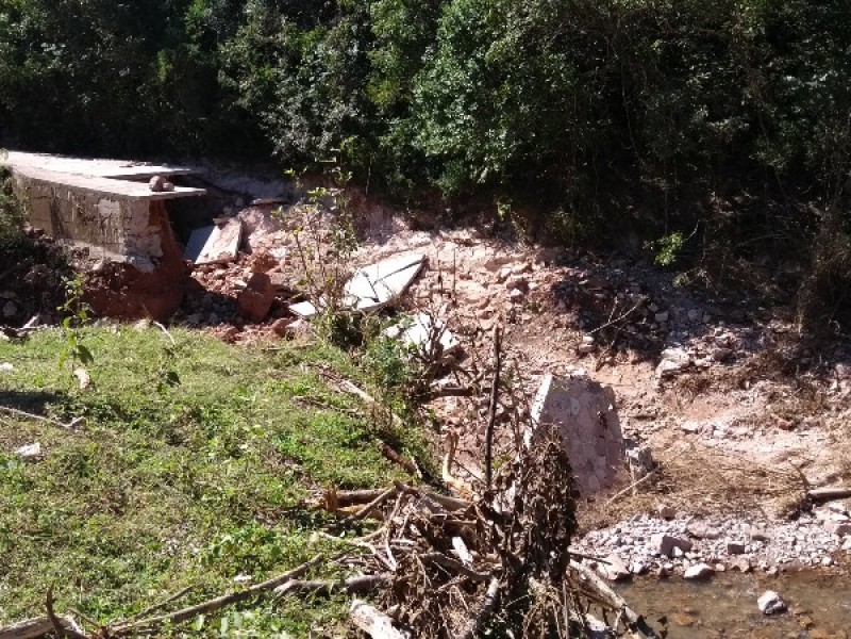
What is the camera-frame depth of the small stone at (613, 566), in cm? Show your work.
Edge pixels: (596, 570), (630, 570)
Real span across the view: about 23.7 cm
Span in the image = 630 - 596 = 34 px
Focal length: about 1100 px
Distance from the camera = focal length * real span / span in the image = 1100 * 23.7 / 34 = 766.8 cm
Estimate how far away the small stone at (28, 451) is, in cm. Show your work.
Edge pixels: (14, 454), (41, 447)
Real span across the view: about 17.7 cm
Span in the image = sqrt((41 - 14)^2 + (454 - 447)^2) = 28 px
Distance from the camera = focal length * real span / span in the image = 1100 * 17.7 / 28 = 695.4 cm
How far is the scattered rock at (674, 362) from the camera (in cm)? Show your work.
Edge pixels: (658, 363), (693, 363)
Real span across the view: about 32.4 cm
Span in the image = 693 - 658 = 35 px
Distance from the camera = focal length * real span / span in the image = 1100 * 32.4 / 35 = 1018.3 cm
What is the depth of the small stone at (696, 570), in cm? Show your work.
Edge pixels: (682, 574), (714, 570)
Real span across the view: about 22.5 cm
Span in the image = sqrt((714 - 682)^2 + (574 - 570)^2) = 32 px
Distance from the camera = focal length * real span / span in the image = 1100 * 22.5 / 32 = 773.4 cm
